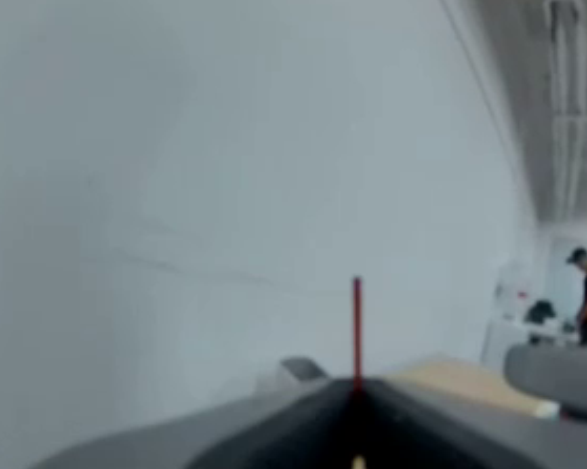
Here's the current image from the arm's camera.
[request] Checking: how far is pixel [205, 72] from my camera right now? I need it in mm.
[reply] Approx. 453 mm.
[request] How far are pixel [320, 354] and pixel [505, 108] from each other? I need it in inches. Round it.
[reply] Approx. 91 in.
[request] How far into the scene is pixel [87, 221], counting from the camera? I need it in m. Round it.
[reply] Approx. 0.38 m.
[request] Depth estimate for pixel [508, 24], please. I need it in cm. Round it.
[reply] Approx. 181 cm.
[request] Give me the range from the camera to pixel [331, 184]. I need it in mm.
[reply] Approx. 674 mm.
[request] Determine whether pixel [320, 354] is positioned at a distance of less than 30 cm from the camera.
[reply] No.
